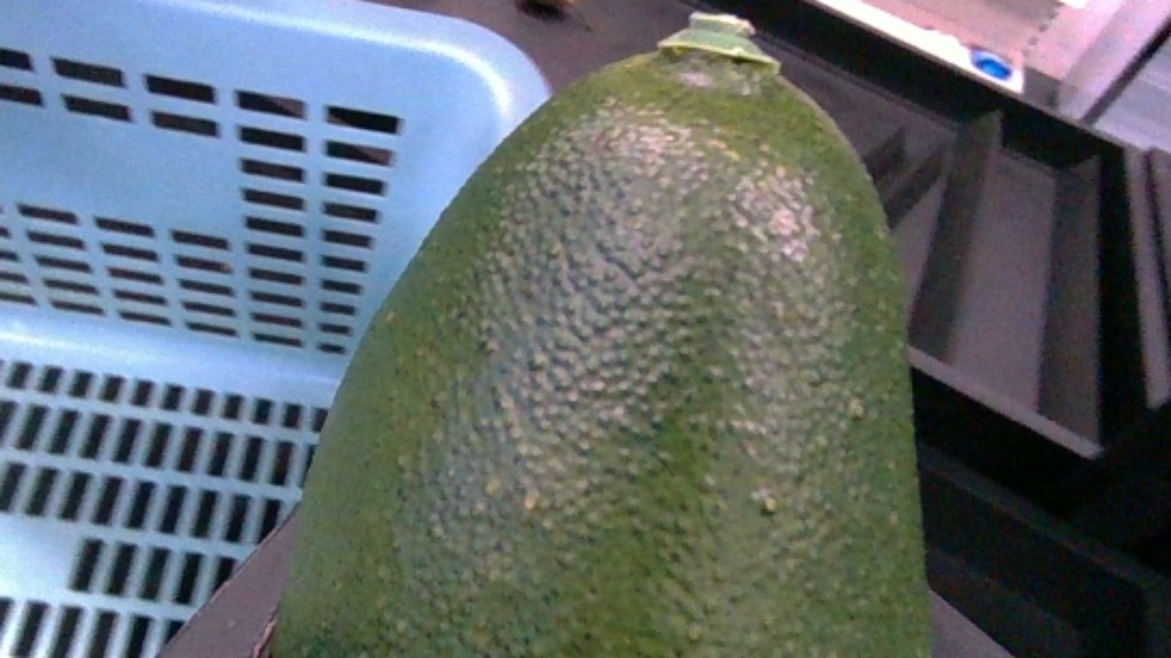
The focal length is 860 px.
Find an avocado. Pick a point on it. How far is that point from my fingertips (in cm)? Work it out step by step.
Where the fingertips would meet: pixel (559, 524), depth ≈ 10.0 cm
Avocado: pixel (609, 581), depth ≈ 5.9 cm
Ahead = object depth - fingertip depth = 5.9 - 10.0 = -4.1 cm
Right of the fingertips ≈ 0.0 cm
Down from the fingertips ≈ -0.5 cm
Total distance = √(ahead² + right² + down²) = √((-4.1)² + 0.0² + (-0.5)²) = 4.1 cm
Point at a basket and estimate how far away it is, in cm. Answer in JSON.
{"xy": [119, 190], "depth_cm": 32.2}
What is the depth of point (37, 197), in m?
0.326
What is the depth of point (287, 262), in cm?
34.8
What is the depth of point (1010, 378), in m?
0.869
